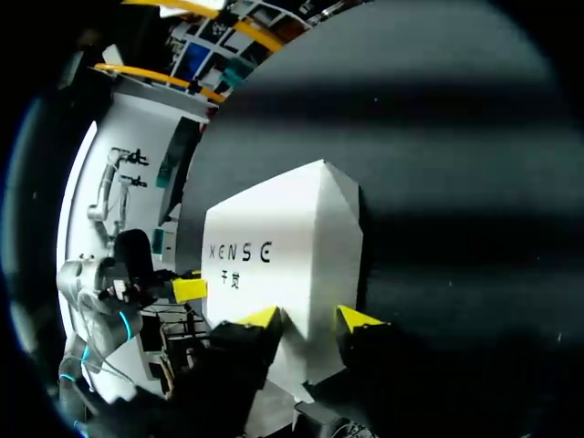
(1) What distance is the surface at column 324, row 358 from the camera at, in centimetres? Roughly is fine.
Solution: ~11 centimetres
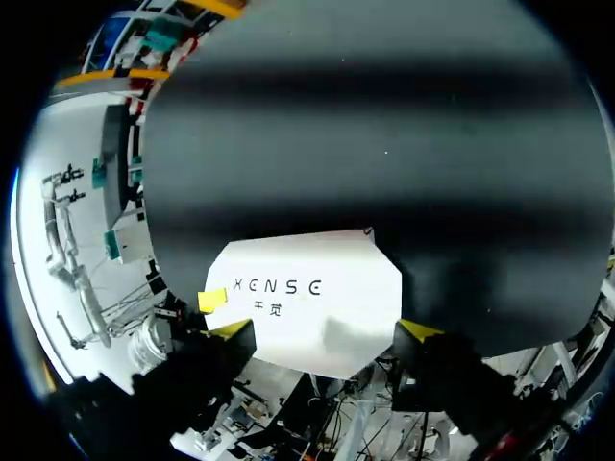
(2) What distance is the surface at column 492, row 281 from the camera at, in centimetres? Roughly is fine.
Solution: ~18 centimetres
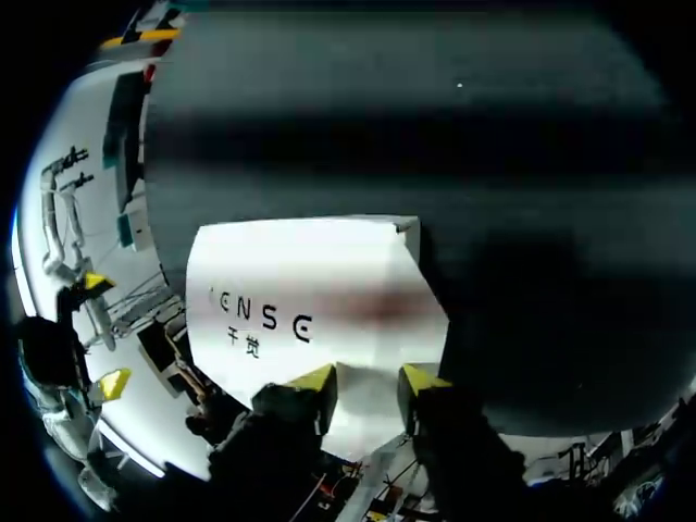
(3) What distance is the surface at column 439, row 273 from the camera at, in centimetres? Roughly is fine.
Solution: ~14 centimetres
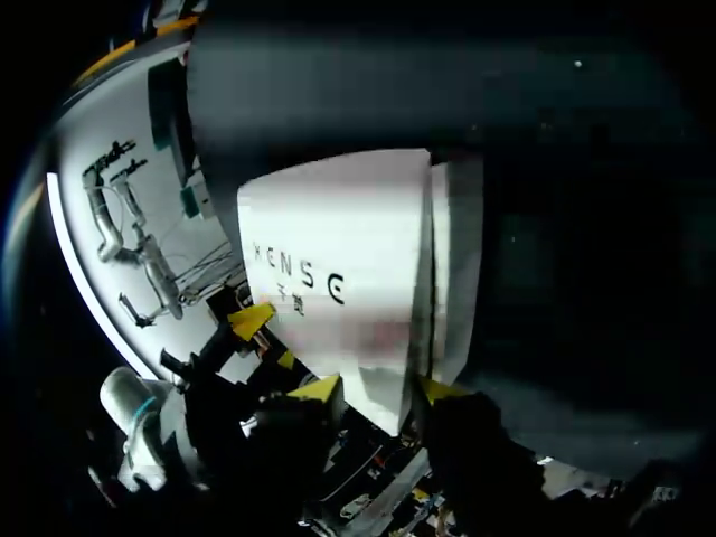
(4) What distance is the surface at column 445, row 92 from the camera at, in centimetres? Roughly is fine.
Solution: ~7 centimetres
